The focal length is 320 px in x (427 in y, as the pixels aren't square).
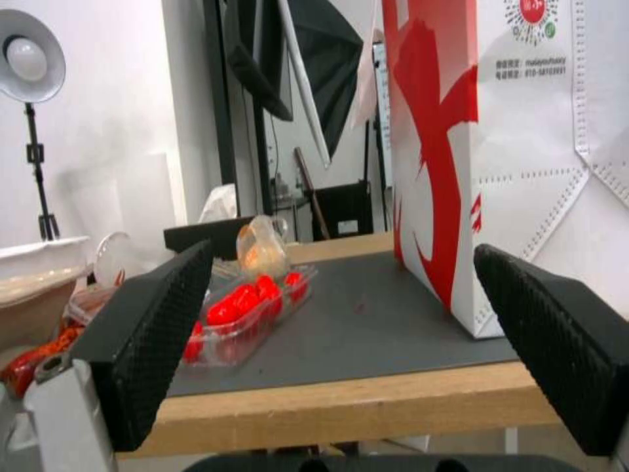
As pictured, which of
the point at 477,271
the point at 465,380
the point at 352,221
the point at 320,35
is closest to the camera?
the point at 477,271

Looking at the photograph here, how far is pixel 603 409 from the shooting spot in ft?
0.231

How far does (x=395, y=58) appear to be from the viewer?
14.25 inches

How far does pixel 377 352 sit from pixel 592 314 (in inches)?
7.78

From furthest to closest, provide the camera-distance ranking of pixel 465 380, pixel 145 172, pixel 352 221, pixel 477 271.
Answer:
pixel 352 221
pixel 145 172
pixel 465 380
pixel 477 271

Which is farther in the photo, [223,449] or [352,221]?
[352,221]

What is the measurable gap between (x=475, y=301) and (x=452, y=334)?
3.3 cm

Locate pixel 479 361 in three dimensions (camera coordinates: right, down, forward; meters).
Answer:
(0.119, 0.068, 0.230)

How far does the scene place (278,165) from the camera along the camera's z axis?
2.823 m

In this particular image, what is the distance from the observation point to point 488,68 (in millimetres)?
235

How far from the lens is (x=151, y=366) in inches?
3.20

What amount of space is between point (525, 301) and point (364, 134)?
275.6cm

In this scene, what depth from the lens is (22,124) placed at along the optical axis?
0.919 m

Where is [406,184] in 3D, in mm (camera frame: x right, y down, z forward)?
(110, -47, 385)

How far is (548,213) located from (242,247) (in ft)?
1.402

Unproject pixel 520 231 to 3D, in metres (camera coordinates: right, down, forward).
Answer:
(0.158, -0.002, 0.244)

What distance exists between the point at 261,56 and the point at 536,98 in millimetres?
937

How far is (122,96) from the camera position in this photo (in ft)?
2.899

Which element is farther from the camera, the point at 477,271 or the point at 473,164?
the point at 473,164

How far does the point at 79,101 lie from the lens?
896mm

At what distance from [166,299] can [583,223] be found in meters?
0.291

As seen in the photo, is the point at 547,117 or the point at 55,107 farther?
the point at 55,107

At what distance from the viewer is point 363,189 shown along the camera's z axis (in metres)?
2.803
